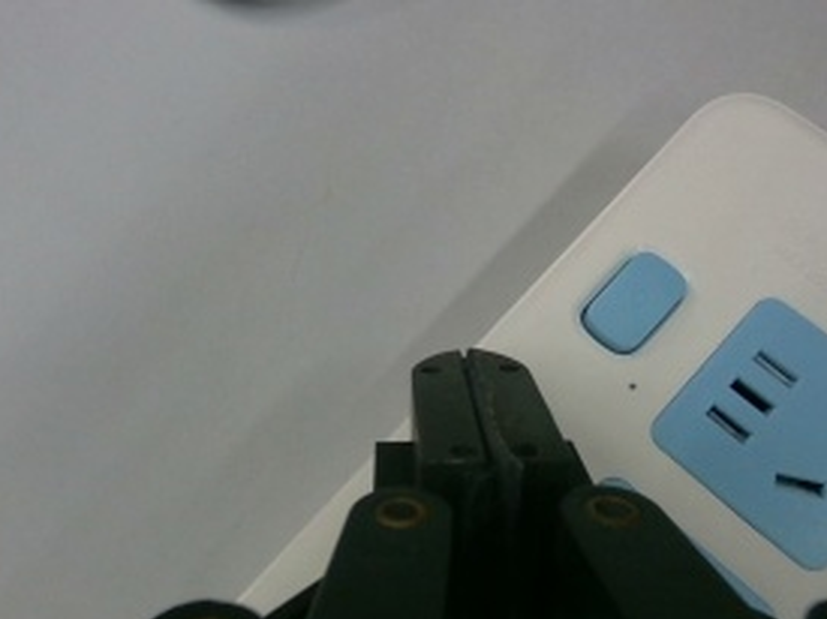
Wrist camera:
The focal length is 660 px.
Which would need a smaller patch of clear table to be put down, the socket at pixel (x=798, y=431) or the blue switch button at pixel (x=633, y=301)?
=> the blue switch button
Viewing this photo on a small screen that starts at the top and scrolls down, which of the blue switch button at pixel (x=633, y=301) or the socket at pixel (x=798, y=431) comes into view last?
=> the socket
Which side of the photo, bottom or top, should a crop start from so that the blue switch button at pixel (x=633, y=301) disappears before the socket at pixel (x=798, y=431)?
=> top
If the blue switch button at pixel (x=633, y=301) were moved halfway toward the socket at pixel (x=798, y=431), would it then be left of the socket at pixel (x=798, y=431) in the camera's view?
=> yes
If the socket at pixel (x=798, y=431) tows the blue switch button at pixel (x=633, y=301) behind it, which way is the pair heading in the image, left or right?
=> right
